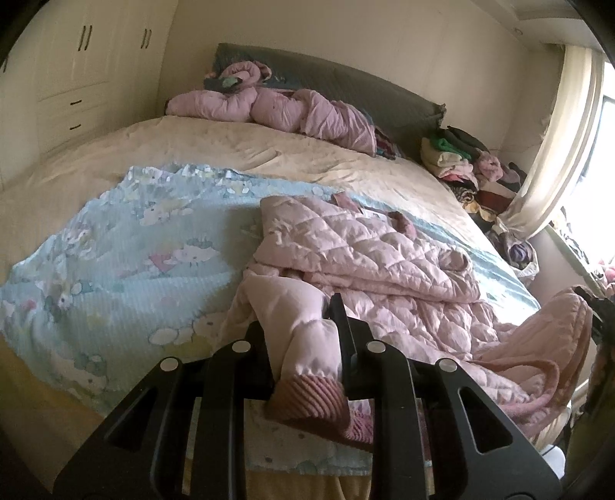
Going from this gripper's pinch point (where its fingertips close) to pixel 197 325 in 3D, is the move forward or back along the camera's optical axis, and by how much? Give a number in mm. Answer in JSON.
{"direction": "forward", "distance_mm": 124}

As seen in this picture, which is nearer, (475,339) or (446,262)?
(475,339)

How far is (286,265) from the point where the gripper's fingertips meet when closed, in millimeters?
210

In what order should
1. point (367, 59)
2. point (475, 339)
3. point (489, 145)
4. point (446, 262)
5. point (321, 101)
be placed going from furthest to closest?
1. point (489, 145)
2. point (367, 59)
3. point (321, 101)
4. point (446, 262)
5. point (475, 339)

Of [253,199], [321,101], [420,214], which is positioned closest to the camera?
[253,199]

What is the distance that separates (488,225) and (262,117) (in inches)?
73.80

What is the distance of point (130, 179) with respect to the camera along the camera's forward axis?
46.5cm

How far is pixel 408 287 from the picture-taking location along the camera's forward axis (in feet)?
1.181

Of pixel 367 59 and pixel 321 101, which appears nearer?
pixel 321 101

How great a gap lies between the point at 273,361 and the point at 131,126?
51.92 inches

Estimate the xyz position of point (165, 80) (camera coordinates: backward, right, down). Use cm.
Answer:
(-172.2, -151.2, -175.3)

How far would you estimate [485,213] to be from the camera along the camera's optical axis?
153.3cm

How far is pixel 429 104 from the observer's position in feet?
5.644

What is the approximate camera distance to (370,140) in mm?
1277

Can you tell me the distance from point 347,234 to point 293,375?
0.344 meters

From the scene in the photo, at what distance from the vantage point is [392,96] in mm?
1679

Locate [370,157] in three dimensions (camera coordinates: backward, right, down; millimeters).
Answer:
(-1362, 389, -540)

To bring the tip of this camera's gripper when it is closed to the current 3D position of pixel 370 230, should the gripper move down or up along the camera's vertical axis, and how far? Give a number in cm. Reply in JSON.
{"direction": "up", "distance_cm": 6.2}

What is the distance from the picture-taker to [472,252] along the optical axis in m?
0.665

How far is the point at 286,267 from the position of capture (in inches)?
13.41

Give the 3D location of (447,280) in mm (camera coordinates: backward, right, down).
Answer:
(-381, 258, 65)

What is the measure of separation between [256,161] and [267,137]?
42.2cm

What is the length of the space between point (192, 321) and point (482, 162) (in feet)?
6.764

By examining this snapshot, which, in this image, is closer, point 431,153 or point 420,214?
point 420,214

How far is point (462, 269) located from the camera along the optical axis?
0.418 meters

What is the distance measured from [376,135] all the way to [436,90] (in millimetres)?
1145

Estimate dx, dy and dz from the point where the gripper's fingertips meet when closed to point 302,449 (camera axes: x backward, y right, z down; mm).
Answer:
(-41, -5, 169)
